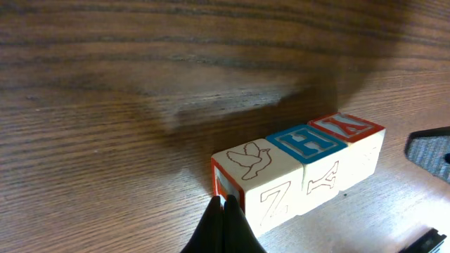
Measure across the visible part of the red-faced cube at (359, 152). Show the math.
Physical size ≈ 3.9 cm
Endpoints: (341, 113), (370, 175)
Size in the image = √((370 - 341)² + (175 - 113)²) = 68 px
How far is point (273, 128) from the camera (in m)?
0.12
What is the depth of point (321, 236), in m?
0.20
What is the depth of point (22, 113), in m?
0.07
